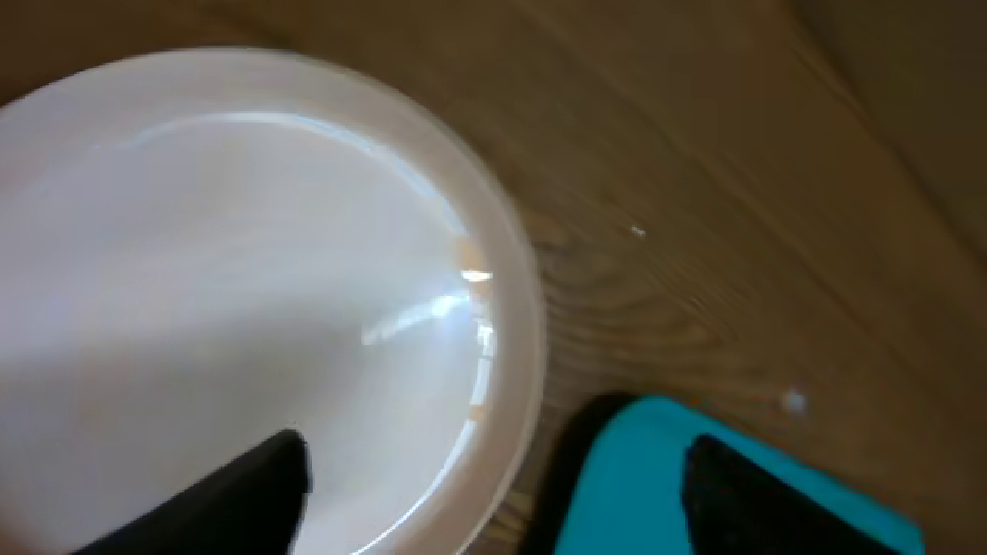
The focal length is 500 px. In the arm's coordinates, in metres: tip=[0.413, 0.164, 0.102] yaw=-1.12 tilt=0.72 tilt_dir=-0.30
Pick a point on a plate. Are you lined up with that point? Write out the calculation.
Plate: pixel (269, 276)
Spot straight below the gripper: (348, 379)
Offset right in the image ≈ -0.028 m
Offset up in the image ≈ 0.038 m
Image right, in the arm's axes = (cos(yaw), sin(yaw)) = (cos(-1.12), sin(-1.12)) = (0.436, -0.900)
Image up, in the arm's axes = (-sin(yaw), cos(yaw)) = (0.900, 0.436)
Move = offset right × image right + offset up × image up = -0.028 × (0.436, -0.900) + 0.038 × (0.900, 0.436) = (0.022, 0.042) m
New position = tip + move = (0.413, 0.164) + (0.022, 0.042) = (0.435, 0.206) m
Distance to move = √(0.022² + 0.042²) = 0.047 m
Lined up (within 0.02 m)? 0.047 ≥ 0.02, so no
